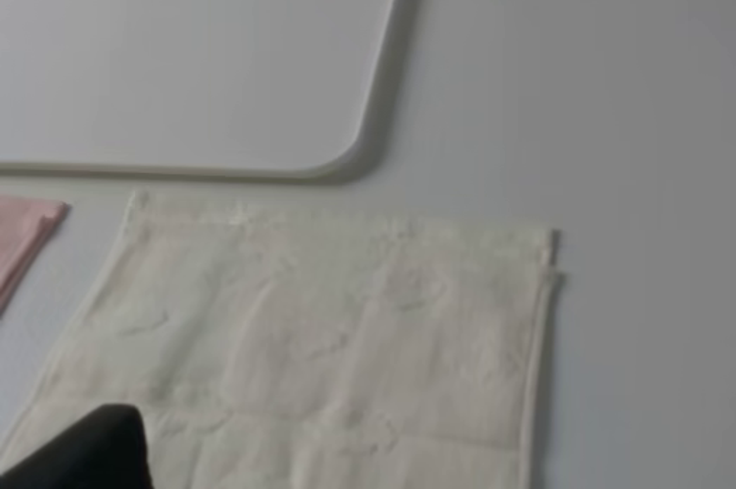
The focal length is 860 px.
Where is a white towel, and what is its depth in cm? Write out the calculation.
Position in the image: (330, 370)
Edges: (49, 359), (534, 402)
Size in pixels = sqrt((534 - 49)^2 + (402 - 359)^2) = 487 px
Physical size: about 24.0 cm
Distance from the camera = focal length * physical size / size in pixels = 860 * 24.0 / 487 = 42.4 cm
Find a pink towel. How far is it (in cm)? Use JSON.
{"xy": [30, 221], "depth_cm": 48.5}
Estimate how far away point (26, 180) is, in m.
0.508
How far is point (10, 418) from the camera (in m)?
0.412
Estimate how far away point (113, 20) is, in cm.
59.7
